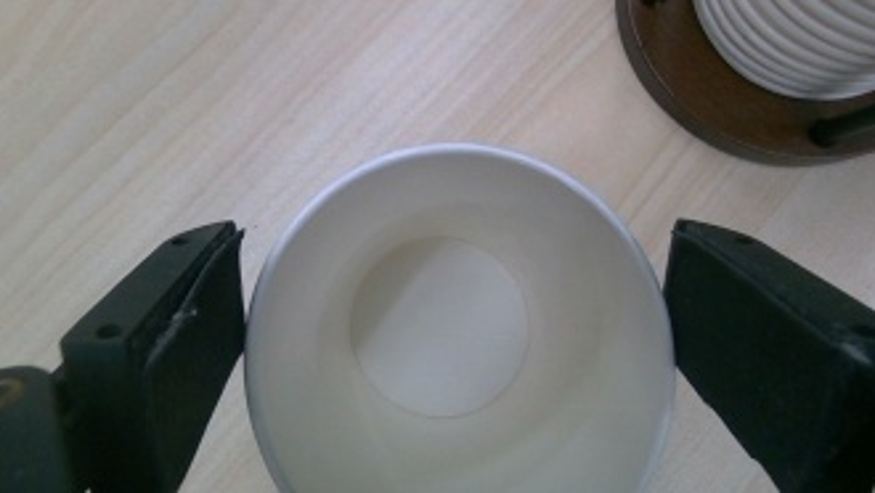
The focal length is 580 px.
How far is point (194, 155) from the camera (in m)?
0.184
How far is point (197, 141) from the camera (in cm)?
18.5
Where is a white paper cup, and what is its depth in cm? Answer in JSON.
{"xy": [420, 337], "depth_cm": 14.0}
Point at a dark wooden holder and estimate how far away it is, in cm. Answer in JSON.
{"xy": [775, 131], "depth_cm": 17.0}
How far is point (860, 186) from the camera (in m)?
0.178
